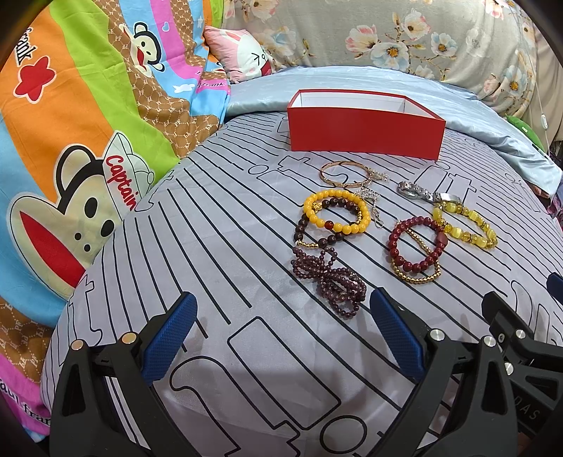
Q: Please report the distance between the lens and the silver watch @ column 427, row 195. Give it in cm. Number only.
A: 19.7
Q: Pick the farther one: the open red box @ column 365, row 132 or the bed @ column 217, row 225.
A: open red box
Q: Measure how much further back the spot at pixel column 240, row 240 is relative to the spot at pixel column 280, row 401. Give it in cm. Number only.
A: 9.3
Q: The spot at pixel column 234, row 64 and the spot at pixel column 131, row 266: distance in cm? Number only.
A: 96.5
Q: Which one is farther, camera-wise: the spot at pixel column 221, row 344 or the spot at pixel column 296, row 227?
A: spot at pixel column 296, row 227
